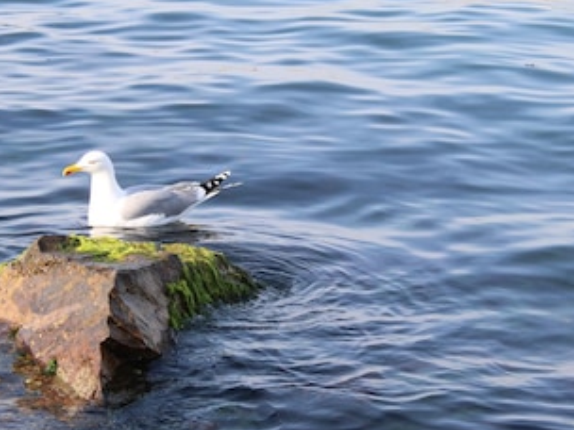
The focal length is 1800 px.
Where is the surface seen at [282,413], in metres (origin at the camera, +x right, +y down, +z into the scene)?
(-0.02, 0.98, 8.90)

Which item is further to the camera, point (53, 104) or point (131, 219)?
point (53, 104)

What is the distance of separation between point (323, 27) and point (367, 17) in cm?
57

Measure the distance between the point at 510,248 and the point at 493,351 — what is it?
1923mm

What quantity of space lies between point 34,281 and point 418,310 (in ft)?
7.63

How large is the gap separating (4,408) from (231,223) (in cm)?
372

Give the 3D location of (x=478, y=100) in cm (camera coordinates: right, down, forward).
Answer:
(161, -96, 1529)

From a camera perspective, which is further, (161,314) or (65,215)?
(65,215)

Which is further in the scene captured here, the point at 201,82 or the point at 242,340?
the point at 201,82

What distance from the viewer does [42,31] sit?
55.4 ft

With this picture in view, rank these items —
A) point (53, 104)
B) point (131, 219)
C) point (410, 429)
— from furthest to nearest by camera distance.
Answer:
point (53, 104)
point (131, 219)
point (410, 429)

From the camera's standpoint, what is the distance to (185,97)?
49.8 ft

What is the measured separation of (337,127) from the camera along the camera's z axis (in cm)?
1452

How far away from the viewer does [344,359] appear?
31.7 ft

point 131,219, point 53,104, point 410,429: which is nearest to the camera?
point 410,429

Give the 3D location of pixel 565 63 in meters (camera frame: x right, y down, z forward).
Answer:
(2.51, -1.37, 16.43)

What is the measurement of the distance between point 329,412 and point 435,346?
4.09 feet

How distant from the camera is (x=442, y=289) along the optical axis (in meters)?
11.0

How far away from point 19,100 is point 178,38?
242 cm

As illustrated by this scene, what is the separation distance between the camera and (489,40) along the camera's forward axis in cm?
1715

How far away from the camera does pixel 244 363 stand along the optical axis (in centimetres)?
947

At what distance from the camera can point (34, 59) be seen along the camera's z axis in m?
16.0

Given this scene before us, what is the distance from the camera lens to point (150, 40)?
54.8 feet
